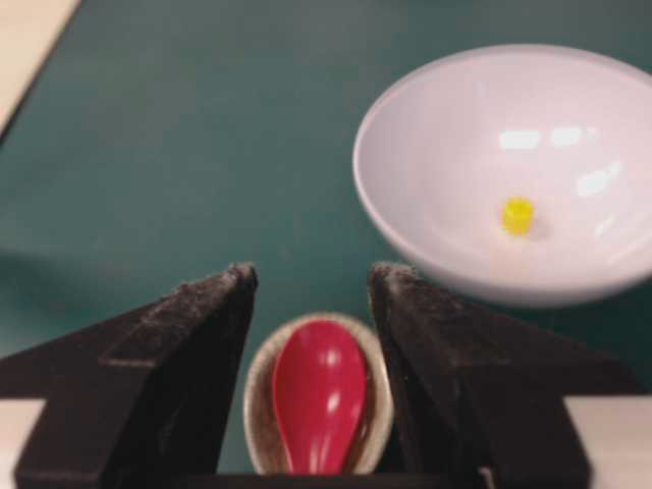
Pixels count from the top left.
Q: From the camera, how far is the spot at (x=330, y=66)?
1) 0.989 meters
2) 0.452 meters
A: 2) 0.452 meters
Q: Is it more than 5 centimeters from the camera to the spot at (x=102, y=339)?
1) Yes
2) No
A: 1) Yes
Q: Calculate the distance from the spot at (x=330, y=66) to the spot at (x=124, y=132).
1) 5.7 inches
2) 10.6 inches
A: 1) 5.7 inches
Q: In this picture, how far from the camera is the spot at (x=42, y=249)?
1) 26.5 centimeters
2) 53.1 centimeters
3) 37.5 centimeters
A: 3) 37.5 centimeters
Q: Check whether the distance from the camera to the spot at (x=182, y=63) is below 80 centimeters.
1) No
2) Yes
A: 2) Yes
